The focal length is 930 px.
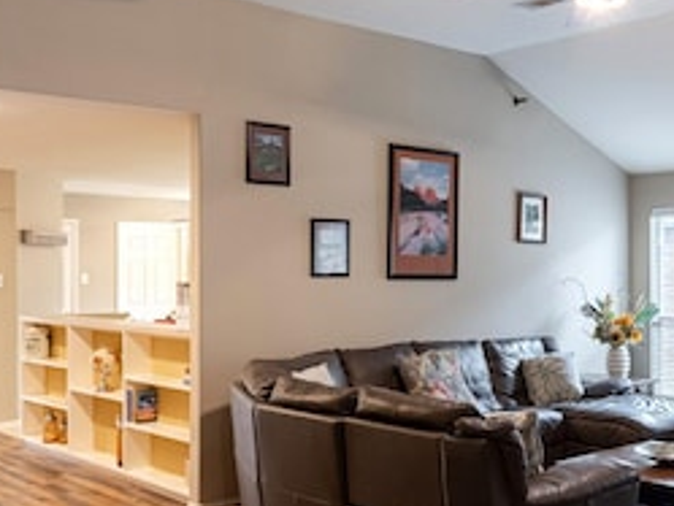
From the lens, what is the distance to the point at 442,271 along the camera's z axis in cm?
676

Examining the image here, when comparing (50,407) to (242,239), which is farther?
(50,407)

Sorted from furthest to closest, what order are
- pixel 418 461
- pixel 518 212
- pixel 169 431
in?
1. pixel 518 212
2. pixel 169 431
3. pixel 418 461

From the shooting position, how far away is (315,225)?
6.07 m

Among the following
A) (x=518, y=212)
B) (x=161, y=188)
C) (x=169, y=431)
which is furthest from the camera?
(x=161, y=188)

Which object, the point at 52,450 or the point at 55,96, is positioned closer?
the point at 55,96

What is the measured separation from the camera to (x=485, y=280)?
7.06 m

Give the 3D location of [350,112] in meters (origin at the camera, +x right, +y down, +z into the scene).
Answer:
(0.11, -0.93, 6.26)

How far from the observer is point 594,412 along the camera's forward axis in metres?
5.91

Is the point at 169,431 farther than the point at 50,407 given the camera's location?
No

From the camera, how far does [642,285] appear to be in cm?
814

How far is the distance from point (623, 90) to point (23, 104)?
4129mm

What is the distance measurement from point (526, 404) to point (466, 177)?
68.6 inches

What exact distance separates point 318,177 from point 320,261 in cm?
54

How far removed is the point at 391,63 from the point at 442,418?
355cm

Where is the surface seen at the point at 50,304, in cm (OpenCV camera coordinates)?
(-260, 49, 915)

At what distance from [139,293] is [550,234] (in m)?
6.13

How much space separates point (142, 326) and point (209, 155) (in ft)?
4.60

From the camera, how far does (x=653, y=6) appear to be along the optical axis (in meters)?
5.60

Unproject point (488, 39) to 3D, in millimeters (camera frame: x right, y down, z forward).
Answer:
(1077, -1498, 6495)

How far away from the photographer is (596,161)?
7941 millimetres

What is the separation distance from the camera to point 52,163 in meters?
8.62

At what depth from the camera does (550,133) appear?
24.7 feet
